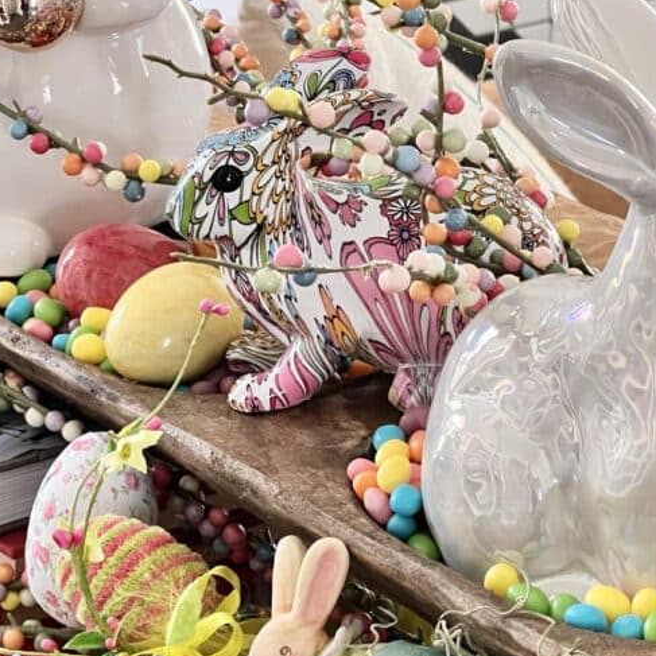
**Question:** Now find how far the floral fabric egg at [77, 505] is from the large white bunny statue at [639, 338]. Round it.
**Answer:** 26 cm.

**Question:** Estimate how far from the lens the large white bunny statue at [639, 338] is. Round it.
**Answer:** 102 cm.

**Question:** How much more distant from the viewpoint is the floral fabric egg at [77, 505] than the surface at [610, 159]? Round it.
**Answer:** 16 cm.

